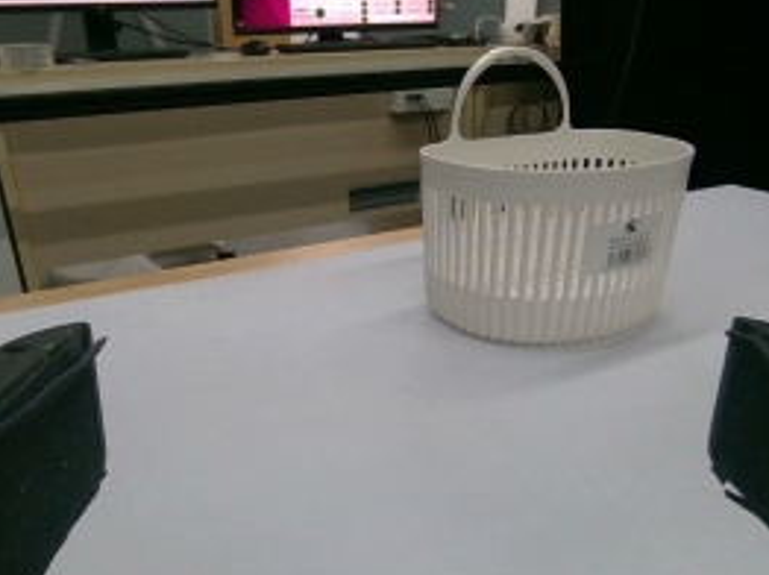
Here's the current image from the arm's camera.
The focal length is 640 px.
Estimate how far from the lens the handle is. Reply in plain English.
The handle sits about 15.7 inches away.

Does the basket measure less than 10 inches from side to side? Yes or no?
Yes.

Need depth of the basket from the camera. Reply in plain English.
About 12.7 inches from the camera.

